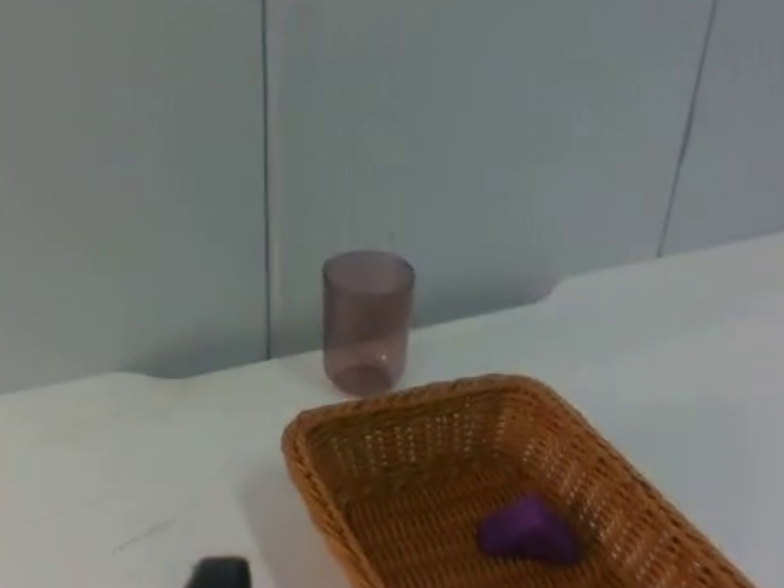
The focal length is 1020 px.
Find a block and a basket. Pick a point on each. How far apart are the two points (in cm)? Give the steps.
Block: at (529, 532), depth ≈ 62.0 cm
Basket: at (316, 482), depth ≈ 61.0 cm
Gap across the image ≈ 13.3 cm
Depth gap = 62.0 − 61.0 = 1.0 cm
Total distance = √(gap across the image² + depth gap²) = √(13.3² + 1.0²) = 13.3 cm
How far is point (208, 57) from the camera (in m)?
0.732
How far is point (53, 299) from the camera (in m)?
0.793
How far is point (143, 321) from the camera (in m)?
0.834
